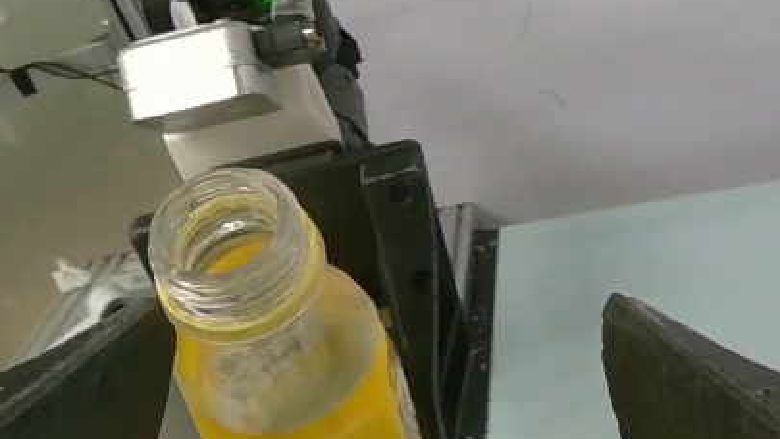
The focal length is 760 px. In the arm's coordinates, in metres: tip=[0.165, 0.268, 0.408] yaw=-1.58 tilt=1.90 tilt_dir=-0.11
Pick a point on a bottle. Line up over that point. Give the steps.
Bottle: pixel (289, 376)
Spot straight below the gripper: below the image
Error right in the image ≈ -0.023 m
Error up in the image ≈ -0.003 m
Image right, in the arm's axes = (cos(yaw), sin(yaw)) = (cos(-1.58), sin(-1.58)) = (-0.009, -1.000)
Image up, in the arm's axes = (-sin(yaw), cos(yaw)) = (1.000, -0.009)
Move = error right × image right + error up × image up = -0.023 × (-0.009, -1.000) + (-0.003) × (1.000, -0.009) = (-0.003, 0.023) m
New position = tip + move = (0.165, 0.268) + (-0.003, 0.023) = (0.162, 0.291) m
Length of the move = √((-0.003)² + 0.023²) = 0.023 m
Lined up before the move (within 0.02 m)? 0.023 ≥ 0.02, so no
